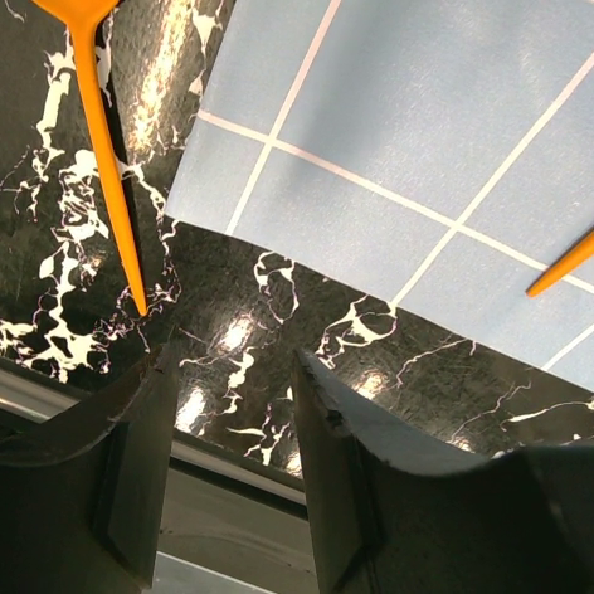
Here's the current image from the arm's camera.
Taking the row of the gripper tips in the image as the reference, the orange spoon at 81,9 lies above it.
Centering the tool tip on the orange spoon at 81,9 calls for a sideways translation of 2.1 in to the left.
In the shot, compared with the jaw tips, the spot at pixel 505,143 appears higher.
